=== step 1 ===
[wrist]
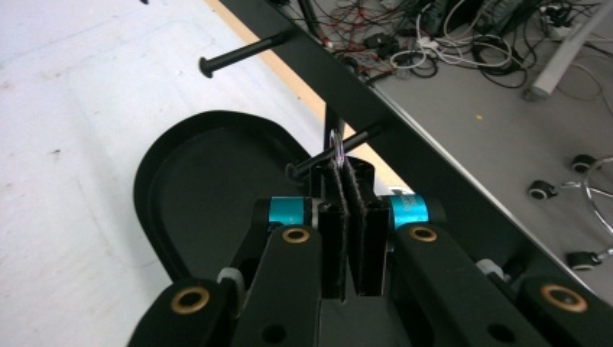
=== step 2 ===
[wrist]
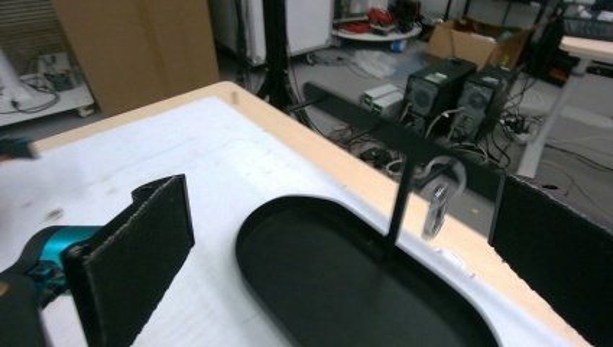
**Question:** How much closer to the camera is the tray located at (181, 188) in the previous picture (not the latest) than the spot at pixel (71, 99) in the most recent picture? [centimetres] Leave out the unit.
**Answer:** 153.7

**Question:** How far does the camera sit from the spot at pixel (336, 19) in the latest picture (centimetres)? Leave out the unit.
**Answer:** 277.2

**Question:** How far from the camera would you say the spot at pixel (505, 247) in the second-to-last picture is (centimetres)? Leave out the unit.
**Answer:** 10.3

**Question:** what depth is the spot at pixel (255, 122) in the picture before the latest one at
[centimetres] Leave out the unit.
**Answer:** 32.1

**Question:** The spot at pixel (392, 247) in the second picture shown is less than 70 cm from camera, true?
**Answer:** Yes

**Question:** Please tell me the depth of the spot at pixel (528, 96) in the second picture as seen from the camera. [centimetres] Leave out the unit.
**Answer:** 219.7

